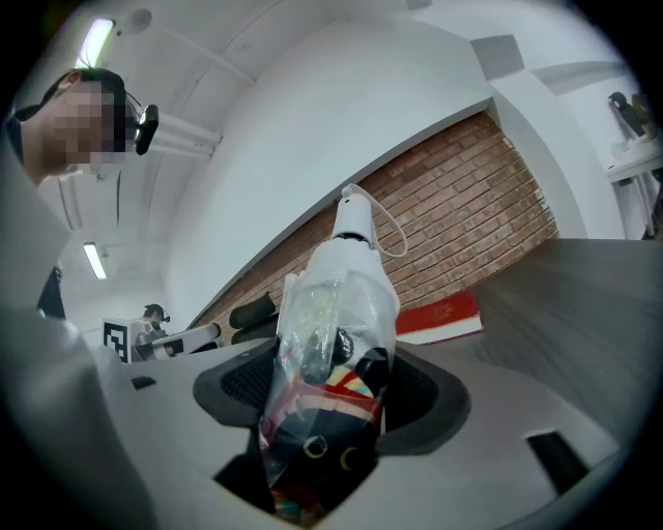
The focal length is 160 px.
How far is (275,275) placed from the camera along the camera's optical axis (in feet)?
3.788

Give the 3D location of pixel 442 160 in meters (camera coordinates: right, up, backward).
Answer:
(0.568, 0.516, -0.605)

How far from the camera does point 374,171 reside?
76.2 cm

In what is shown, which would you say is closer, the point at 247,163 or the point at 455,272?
the point at 455,272

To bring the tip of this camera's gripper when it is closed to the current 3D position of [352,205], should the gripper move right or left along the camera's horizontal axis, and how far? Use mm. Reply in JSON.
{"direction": "right", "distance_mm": 28}

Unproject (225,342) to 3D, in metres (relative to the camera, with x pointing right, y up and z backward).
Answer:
(-1.409, -1.065, -1.746)

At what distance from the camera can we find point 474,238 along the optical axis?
1.922 ft

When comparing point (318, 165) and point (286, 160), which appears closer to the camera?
point (318, 165)

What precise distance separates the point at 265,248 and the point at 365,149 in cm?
83.6

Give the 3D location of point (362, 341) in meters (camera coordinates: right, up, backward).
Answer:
(0.015, -0.037, -0.068)

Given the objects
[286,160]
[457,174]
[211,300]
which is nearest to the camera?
[457,174]

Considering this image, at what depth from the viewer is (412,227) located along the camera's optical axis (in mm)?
717

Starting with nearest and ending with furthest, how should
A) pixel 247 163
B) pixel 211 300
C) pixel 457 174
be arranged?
pixel 457 174 → pixel 247 163 → pixel 211 300

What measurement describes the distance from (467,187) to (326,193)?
710mm

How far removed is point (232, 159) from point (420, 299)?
174.8 centimetres

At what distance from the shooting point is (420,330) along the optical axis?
393 mm

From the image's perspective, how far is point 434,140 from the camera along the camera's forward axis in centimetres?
60.0

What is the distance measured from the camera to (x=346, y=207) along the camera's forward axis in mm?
138

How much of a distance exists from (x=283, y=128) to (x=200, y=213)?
131.7 centimetres

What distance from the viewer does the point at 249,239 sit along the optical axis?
1.049 meters

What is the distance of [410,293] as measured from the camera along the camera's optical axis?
0.749 meters

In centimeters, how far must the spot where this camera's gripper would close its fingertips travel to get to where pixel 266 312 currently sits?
91.9

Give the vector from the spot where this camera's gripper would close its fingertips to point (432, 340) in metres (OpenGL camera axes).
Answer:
(0.294, -0.163, -0.262)

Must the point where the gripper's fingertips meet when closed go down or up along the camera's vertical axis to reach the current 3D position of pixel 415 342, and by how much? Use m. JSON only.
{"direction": "down", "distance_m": 0.182}

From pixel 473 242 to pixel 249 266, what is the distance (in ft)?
4.738

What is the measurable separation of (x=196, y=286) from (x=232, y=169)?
59.82 inches

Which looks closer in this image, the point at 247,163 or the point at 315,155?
the point at 315,155
